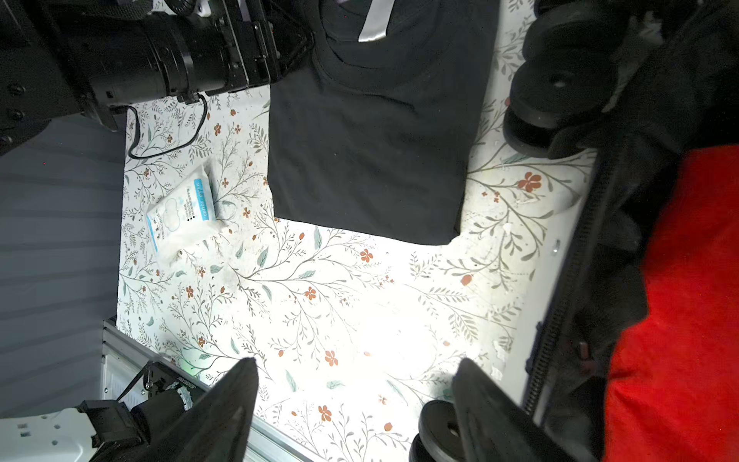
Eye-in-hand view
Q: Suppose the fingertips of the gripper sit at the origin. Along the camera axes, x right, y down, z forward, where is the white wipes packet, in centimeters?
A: (-25.5, -7.4, 28.8)
